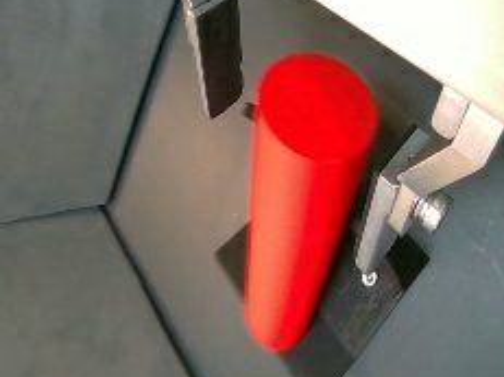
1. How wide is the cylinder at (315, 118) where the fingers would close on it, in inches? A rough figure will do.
2 inches, roughly.
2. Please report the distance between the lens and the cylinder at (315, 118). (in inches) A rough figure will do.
Approximately 5 inches.
